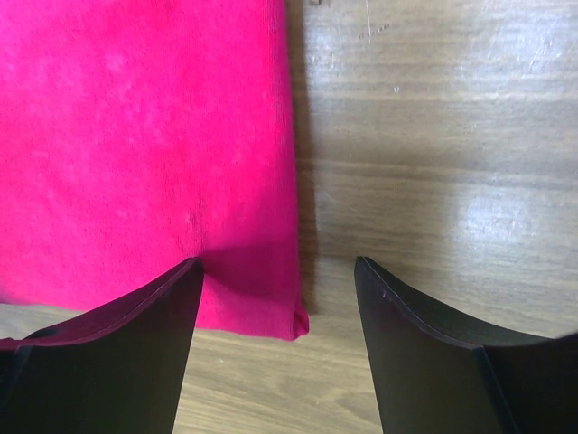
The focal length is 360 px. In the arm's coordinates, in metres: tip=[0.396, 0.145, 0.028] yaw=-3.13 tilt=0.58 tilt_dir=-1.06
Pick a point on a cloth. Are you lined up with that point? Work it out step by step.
Cloth: at (147, 128)
Going straight down, the gripper lands at: (277, 265)
Offset right in the picture ≈ -0.051 m
Offset up in the picture ≈ 0.056 m
Picture right, in the arm's axes = (cos(yaw), sin(yaw)) = (cos(-3.13), sin(-3.13)) = (-1.000, -0.012)
Picture up, in the arm's axes = (-sin(yaw), cos(yaw)) = (0.012, -1.000)
Move = offset right × picture right + offset up × picture up = -0.051 × (-1.000, -0.012) + 0.056 × (0.012, -1.000) = (0.052, -0.055) m
Target = tip + move = (0.396, 0.145) + (0.052, -0.055) = (0.448, 0.090) m
Distance to move = √(0.052² + (-0.055)²) = 0.076 m
Lined up (within 0.02 m)? 0.076 ≥ 0.02, so no
